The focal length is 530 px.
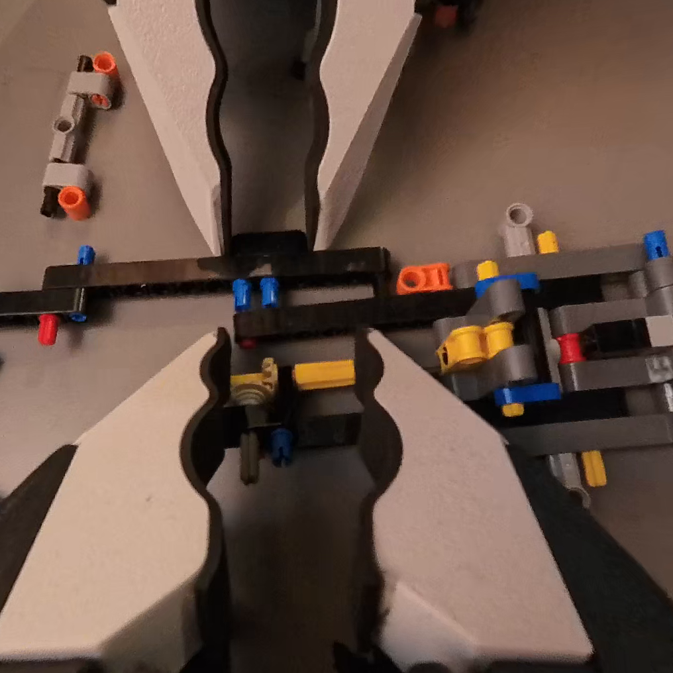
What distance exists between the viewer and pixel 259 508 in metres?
0.14

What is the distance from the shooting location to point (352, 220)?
0.17 m

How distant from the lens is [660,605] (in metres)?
0.07

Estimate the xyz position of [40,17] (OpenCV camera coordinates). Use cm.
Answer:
(-10.9, -11.4, 19.9)

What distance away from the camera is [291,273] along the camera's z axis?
15.7cm

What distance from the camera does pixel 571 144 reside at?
0.19 metres

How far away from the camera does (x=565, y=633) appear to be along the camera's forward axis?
0.06 m

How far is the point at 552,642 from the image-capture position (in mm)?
62

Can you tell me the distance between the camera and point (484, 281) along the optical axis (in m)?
0.14

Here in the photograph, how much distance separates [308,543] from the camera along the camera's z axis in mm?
139

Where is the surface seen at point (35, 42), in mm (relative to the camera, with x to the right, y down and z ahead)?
(-109, -103, 195)
